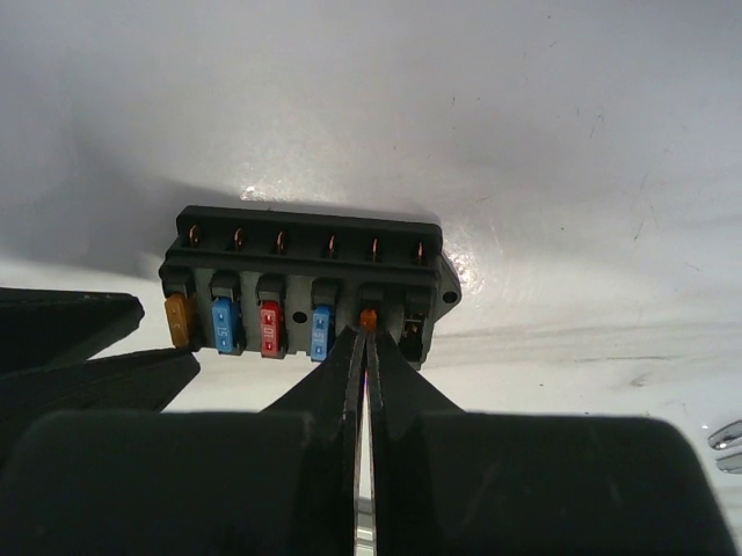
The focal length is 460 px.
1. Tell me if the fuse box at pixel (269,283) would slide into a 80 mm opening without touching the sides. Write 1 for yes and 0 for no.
1
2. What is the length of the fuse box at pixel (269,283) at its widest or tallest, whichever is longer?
Somewhere around 105 mm.
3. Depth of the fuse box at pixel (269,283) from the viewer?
The camera is 148 mm from the fuse box at pixel (269,283).
